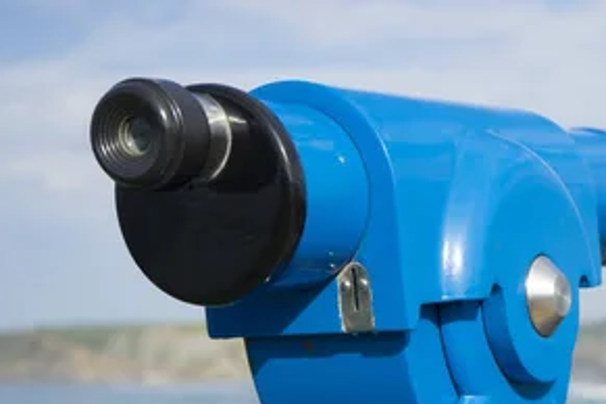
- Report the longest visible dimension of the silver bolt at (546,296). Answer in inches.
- 1.4 inches
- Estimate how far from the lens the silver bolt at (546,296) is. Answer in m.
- 1.157 meters
